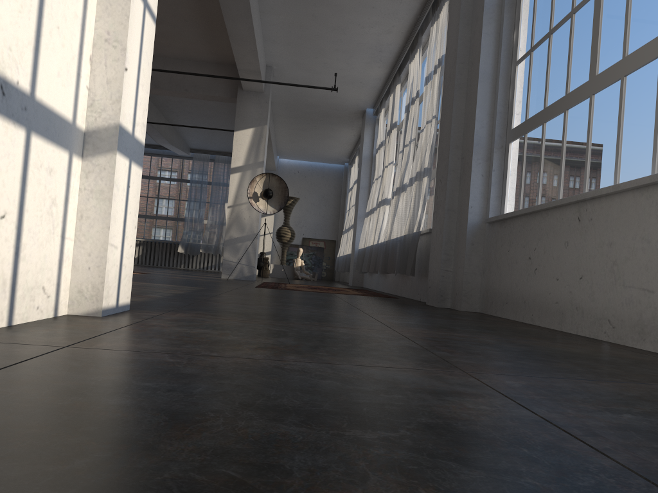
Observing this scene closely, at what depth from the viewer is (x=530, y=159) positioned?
4690 mm

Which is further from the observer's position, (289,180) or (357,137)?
(289,180)

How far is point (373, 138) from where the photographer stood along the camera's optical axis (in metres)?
12.8

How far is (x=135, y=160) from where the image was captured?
2614 mm

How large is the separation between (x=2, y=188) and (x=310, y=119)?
41.4 ft

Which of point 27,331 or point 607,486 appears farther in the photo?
point 27,331

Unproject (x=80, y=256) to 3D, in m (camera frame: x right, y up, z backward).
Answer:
(-1.12, 0.01, -2.32)

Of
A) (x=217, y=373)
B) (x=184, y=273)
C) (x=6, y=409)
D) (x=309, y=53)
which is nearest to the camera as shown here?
(x=6, y=409)

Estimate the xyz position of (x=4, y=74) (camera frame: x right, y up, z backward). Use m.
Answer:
(-1.03, 0.55, -1.68)

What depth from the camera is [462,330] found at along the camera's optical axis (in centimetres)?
307

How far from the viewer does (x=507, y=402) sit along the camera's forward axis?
4.14 ft

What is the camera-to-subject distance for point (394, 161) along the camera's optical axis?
1011 centimetres

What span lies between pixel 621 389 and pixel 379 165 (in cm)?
1030

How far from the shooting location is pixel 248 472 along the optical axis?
2.31 ft

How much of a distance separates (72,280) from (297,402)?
1.61m

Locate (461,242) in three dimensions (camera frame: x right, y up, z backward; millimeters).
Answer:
(1036, 159, -5435)

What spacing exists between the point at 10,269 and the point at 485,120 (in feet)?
14.5

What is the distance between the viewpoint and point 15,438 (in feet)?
2.50

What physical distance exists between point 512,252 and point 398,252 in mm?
3005

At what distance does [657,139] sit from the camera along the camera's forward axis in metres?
3.02

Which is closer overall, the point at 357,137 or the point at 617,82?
the point at 617,82

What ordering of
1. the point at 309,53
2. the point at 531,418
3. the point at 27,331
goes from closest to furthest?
the point at 531,418 → the point at 27,331 → the point at 309,53

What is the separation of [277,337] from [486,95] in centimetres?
403
